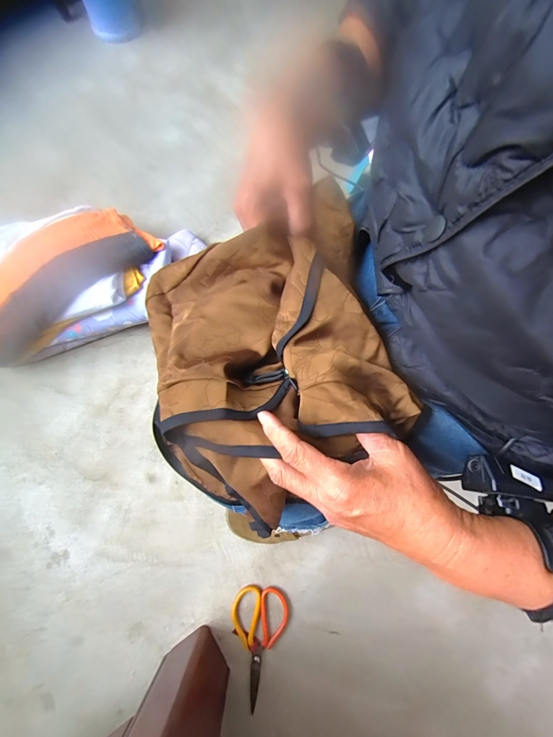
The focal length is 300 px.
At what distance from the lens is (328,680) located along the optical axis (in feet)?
1.899

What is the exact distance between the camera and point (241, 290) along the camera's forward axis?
0.287 meters

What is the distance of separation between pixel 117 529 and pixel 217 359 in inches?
22.78

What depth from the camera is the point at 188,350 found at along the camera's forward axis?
28.9 centimetres

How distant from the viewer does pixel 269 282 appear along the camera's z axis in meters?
0.288

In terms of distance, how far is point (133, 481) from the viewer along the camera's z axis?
2.181 ft

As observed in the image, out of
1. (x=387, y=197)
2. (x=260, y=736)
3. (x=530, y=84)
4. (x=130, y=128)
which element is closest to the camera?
(x=530, y=84)

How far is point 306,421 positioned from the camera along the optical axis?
0.247 metres

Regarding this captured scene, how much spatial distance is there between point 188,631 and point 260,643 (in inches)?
5.64

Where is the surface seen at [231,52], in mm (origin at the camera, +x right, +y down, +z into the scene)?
(-160, -1124, 1056)

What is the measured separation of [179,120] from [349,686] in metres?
1.556

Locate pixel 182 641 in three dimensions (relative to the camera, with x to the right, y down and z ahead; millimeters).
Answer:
(-184, 533, 582)

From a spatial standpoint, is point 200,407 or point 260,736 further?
point 260,736

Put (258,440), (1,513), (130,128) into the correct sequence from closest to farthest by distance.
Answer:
(258,440) → (1,513) → (130,128)

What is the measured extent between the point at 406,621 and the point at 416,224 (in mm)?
764

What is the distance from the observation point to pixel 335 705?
0.569 m

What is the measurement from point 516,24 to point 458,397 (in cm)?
22.3

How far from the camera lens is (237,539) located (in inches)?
25.08

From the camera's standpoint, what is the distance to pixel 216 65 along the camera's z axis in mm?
1035

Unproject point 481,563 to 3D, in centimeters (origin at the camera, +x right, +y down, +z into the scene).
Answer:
(13.0, 12.4, 18.8)

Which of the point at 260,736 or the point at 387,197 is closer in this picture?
the point at 387,197

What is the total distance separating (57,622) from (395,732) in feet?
2.239
